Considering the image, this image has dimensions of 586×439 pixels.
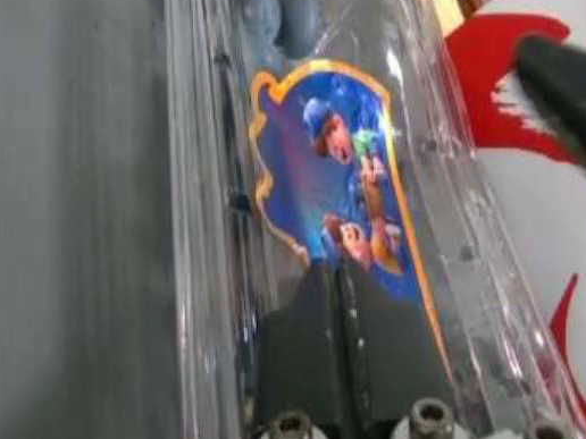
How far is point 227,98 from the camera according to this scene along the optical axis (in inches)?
6.07

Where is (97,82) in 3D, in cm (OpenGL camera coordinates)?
(-4.6, 2.4, -13.1)

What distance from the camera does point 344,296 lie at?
120 millimetres

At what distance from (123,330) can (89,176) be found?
0.027 metres

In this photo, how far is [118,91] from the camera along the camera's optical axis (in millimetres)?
136

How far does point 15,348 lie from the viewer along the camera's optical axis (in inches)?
3.60

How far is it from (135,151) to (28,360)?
5.1cm

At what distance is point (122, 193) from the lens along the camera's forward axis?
12.4cm

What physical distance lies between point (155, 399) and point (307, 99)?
3.32 inches

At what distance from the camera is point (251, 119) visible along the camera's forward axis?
0.153 meters

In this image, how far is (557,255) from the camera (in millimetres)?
317

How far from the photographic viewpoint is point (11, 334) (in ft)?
0.301

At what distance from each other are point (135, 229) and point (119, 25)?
1.86 inches

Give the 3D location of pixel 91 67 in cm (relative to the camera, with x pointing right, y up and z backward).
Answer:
(-4.8, 2.7, -13.2)

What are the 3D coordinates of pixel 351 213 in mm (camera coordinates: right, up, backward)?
(17, 1, -162)

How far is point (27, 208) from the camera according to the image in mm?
104
